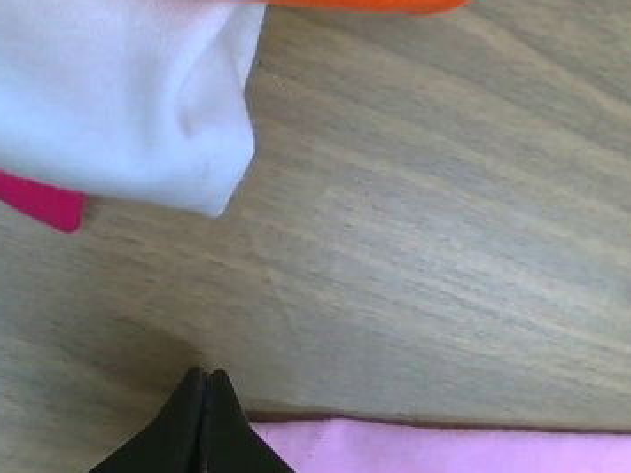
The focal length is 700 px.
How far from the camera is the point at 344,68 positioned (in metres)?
0.150

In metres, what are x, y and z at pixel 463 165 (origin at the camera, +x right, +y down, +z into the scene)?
(0.032, -0.015, 0.159)

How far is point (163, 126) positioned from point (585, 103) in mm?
102

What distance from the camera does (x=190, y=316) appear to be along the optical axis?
0.149 meters

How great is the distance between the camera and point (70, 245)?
0.141 m

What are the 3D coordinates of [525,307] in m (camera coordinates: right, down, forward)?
(0.049, 0.017, 0.168)

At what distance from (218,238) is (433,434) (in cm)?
7.0

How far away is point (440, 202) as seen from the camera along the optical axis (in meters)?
0.159

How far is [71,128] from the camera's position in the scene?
102mm

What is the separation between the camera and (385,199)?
15.6 centimetres

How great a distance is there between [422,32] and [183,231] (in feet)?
0.214

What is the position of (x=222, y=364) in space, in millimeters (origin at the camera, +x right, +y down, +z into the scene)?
(-21, 29, 153)

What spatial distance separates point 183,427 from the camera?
104 millimetres

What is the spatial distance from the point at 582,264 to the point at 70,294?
0.117 meters

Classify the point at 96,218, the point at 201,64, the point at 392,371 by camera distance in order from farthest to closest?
the point at 392,371 → the point at 96,218 → the point at 201,64

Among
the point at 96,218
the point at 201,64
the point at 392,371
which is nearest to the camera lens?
the point at 201,64

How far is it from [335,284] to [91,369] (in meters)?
0.057

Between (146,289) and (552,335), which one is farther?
(552,335)

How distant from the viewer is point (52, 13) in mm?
101

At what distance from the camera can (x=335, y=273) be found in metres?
0.156

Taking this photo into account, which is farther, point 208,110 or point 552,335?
point 552,335

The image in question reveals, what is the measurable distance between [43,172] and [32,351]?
0.055m
